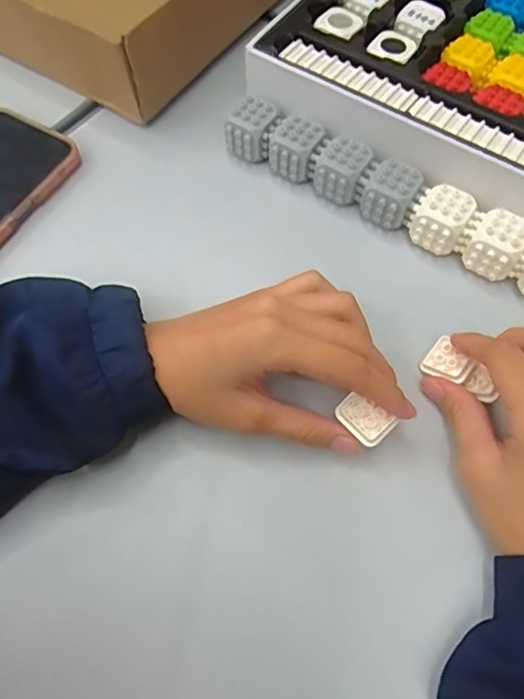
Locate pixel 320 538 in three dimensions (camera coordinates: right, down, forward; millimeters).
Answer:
(30, 97, 272)

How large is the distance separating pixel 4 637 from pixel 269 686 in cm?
13.0

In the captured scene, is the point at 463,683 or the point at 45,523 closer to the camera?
the point at 463,683

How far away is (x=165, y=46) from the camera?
374 millimetres

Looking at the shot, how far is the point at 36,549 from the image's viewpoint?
0.912 ft

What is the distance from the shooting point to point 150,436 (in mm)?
303

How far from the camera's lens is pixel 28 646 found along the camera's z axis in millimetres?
256

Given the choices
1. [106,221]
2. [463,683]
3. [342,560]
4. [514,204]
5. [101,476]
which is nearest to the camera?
[463,683]

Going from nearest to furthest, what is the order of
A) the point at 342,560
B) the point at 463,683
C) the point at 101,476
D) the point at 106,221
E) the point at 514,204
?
the point at 463,683, the point at 342,560, the point at 101,476, the point at 514,204, the point at 106,221

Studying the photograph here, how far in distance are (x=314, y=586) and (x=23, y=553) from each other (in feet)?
0.495

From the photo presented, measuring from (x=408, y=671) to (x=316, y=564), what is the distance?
0.062 m

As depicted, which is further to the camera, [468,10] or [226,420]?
[468,10]

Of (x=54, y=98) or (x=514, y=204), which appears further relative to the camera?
(x=54, y=98)

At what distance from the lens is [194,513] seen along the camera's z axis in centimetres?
28.3

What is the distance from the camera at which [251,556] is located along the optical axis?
0.272 m

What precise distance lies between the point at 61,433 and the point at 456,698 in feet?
0.706

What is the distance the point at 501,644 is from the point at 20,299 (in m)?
0.288

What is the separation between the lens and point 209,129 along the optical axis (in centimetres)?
39.7

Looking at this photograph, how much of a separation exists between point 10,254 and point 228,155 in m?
0.168

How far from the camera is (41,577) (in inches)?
10.69

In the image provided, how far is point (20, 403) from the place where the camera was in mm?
253

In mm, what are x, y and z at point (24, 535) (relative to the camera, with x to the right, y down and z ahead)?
(-125, 98, 281)

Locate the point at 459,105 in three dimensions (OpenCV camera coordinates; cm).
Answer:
(12.9, -15.9, 34.7)
